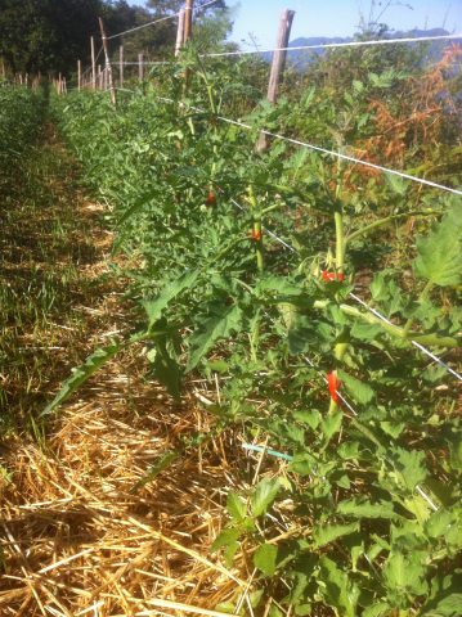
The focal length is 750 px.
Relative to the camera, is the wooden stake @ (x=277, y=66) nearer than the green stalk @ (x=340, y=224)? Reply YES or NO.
NO

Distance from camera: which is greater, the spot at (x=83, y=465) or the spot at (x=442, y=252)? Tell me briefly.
My answer is the spot at (x=83, y=465).

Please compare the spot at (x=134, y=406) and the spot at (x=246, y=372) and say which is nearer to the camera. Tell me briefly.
The spot at (x=246, y=372) is in front.

